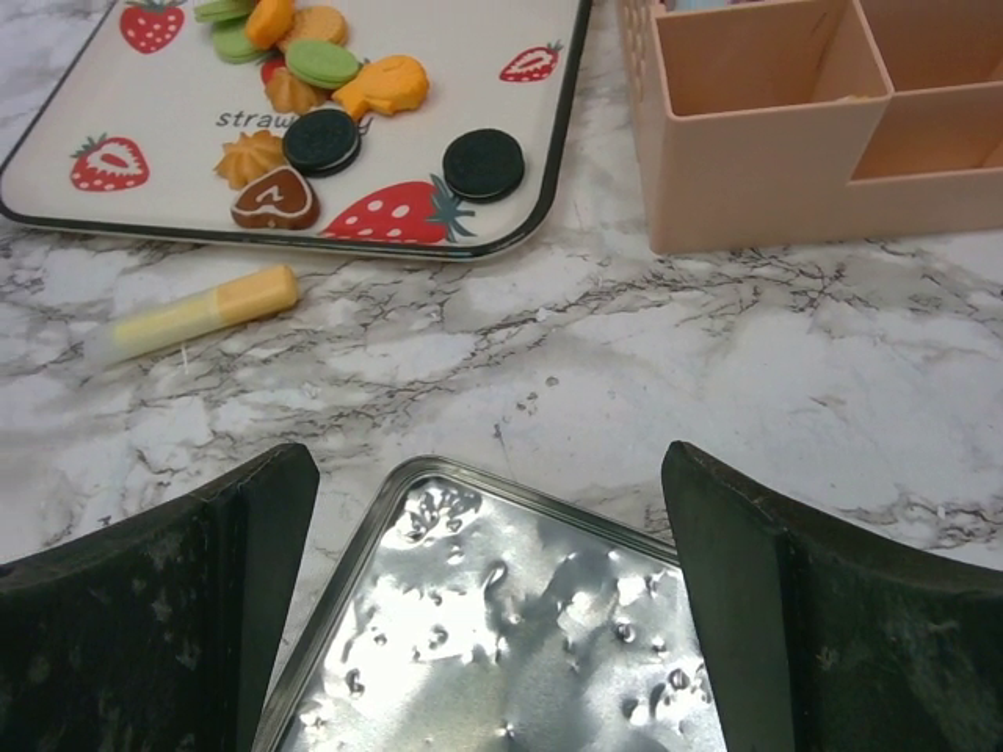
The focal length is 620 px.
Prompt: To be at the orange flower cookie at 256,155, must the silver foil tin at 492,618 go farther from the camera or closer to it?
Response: farther

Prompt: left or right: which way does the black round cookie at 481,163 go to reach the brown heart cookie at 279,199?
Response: left

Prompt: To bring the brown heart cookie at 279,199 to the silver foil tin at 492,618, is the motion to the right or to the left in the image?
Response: right

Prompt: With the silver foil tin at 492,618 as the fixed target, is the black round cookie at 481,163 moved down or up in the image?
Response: down

